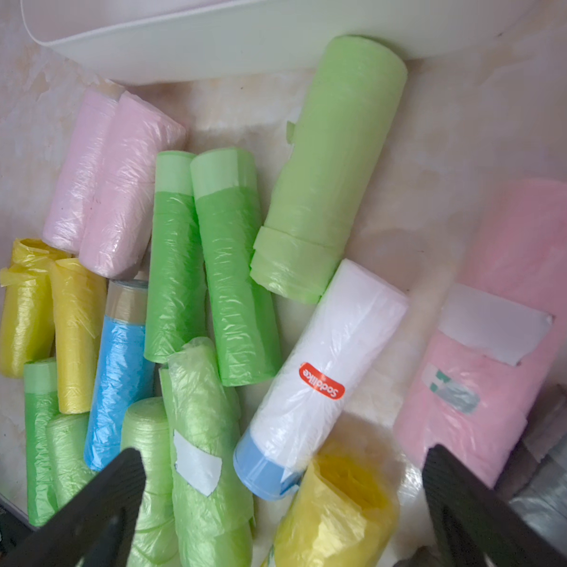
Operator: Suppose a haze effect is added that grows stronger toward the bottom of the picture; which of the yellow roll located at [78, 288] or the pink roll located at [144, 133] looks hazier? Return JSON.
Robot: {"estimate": "the yellow roll"}
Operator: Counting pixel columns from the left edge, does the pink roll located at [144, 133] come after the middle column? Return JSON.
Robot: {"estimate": "no"}
